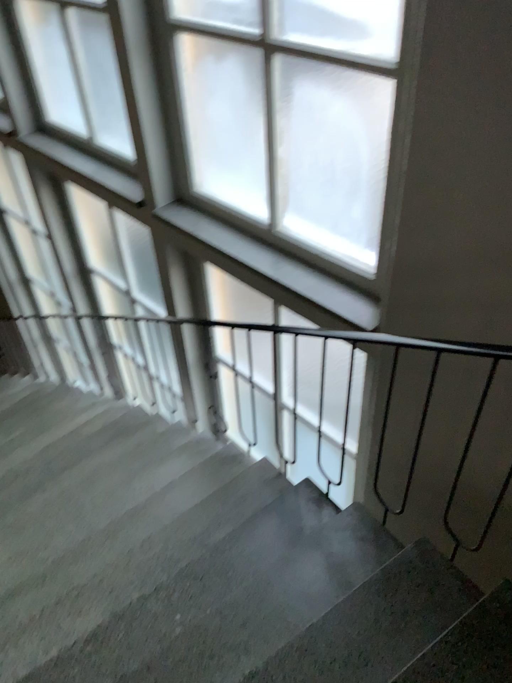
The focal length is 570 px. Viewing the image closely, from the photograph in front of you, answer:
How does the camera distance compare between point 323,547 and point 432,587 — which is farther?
point 323,547

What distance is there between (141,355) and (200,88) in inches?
105

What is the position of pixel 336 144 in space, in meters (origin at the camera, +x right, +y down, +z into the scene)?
(0.32, -0.75, 2.26)

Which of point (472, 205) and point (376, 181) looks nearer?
point (472, 205)

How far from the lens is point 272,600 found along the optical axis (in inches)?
80.0

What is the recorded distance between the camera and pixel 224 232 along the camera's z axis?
297 centimetres

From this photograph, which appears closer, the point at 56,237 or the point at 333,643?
the point at 333,643

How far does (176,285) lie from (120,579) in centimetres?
177

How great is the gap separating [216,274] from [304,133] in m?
1.40

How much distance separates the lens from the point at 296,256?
2.73 m

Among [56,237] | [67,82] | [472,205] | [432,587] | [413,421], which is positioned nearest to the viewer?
[472,205]

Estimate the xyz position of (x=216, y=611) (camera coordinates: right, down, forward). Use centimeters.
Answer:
(-14, 100, 206)

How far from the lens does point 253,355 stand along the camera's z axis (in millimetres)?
3607

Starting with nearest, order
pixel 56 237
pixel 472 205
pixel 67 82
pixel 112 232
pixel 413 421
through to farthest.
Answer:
pixel 472 205, pixel 413 421, pixel 67 82, pixel 112 232, pixel 56 237

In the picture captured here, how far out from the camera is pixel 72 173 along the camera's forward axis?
3928 millimetres

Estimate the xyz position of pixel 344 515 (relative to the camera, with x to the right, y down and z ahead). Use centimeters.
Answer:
(37, 75, 235)

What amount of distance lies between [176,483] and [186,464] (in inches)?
6.8

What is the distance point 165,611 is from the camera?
216 cm

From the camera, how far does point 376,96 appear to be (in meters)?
2.02

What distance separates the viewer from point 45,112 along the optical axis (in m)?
4.11

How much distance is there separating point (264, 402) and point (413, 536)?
4.23 ft

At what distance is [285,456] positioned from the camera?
349 centimetres

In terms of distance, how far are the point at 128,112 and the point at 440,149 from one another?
5.88 feet
